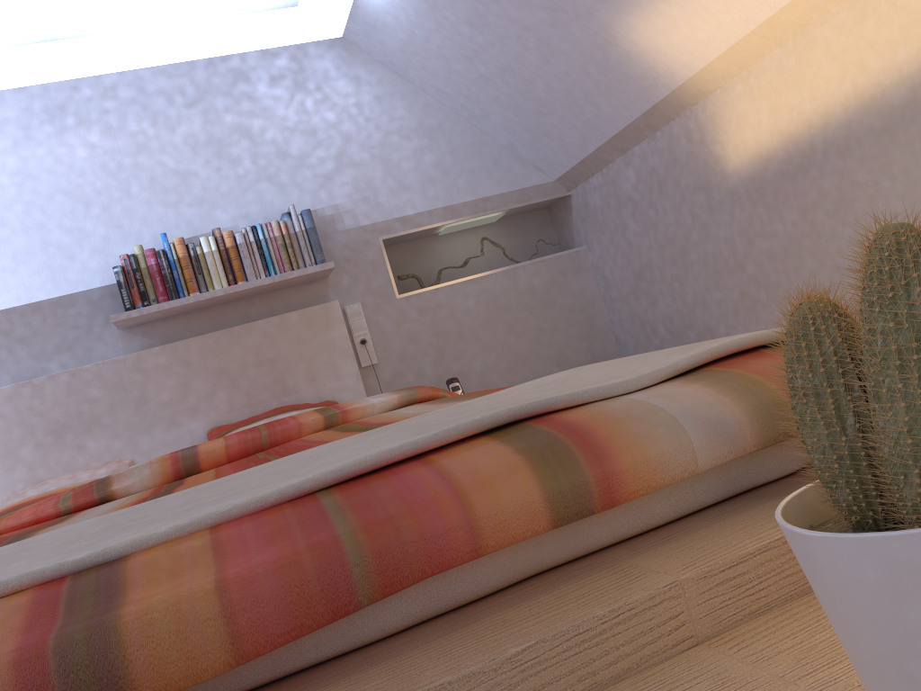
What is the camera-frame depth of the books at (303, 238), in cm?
350.1
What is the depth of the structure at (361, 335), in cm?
364.1
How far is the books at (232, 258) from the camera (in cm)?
340.5
